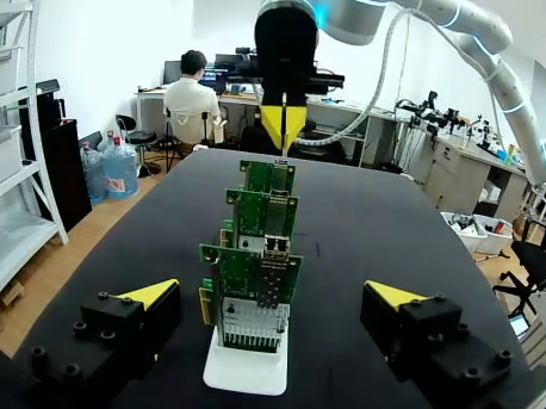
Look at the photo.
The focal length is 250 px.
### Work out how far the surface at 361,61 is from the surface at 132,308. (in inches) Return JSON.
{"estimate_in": 125.1}

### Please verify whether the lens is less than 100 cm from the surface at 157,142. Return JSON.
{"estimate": false}

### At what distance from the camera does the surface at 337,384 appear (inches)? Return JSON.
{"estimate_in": 7.9}

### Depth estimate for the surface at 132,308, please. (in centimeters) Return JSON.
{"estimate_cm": 6.7}

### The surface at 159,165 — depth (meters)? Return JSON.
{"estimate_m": 2.389}

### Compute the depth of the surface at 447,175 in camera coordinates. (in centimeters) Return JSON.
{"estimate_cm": 164.8}

